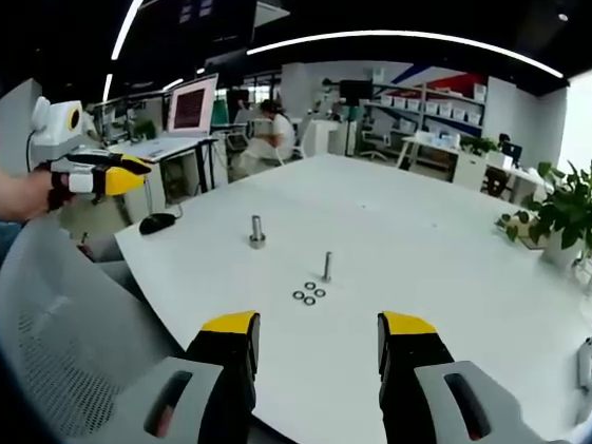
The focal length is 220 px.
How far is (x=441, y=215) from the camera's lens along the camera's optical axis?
593 millimetres

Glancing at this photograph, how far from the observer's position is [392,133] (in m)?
4.116

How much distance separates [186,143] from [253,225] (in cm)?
45.8

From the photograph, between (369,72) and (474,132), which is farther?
(369,72)

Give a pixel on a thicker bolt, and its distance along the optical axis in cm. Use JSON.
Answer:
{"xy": [258, 232], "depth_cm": 44.8}

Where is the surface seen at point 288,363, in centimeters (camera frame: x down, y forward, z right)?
(17.6, 23.9, -1.2)

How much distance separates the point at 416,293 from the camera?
333 millimetres

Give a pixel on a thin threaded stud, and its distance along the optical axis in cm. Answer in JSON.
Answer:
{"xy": [327, 266], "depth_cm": 35.8}

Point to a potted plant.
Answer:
(565,217)

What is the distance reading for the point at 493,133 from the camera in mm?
2910

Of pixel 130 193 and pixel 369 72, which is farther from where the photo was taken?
pixel 369 72

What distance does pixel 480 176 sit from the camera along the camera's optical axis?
197.4 centimetres

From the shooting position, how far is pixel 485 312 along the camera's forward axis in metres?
0.265

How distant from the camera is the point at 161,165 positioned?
1.819 meters

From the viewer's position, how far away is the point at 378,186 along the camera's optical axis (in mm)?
805

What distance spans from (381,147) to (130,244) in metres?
4.536

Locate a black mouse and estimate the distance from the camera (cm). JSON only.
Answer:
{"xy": [154, 222], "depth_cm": 50.5}

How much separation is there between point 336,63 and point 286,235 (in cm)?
578.9

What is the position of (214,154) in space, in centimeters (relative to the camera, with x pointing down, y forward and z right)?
(-68.7, 212.6, -84.4)

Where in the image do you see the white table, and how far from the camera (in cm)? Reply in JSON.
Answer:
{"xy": [422, 249], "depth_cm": 44.5}

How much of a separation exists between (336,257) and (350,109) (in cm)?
388.0

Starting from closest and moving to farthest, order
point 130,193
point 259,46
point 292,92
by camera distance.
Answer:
point 130,193 < point 259,46 < point 292,92
